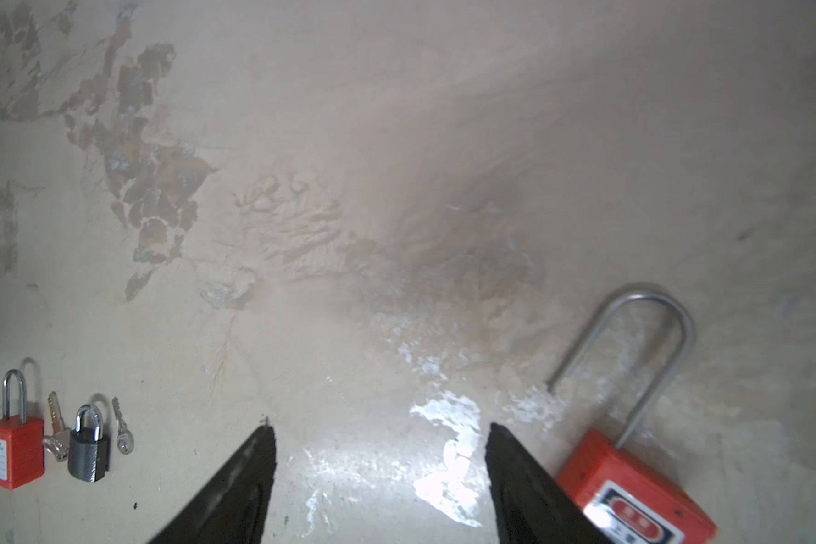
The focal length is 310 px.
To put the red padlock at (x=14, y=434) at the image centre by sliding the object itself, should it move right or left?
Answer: right
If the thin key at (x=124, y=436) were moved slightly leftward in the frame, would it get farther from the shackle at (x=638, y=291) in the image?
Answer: yes
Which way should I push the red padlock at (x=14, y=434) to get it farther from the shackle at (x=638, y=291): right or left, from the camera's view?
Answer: left
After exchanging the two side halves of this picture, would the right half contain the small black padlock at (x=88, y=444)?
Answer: yes
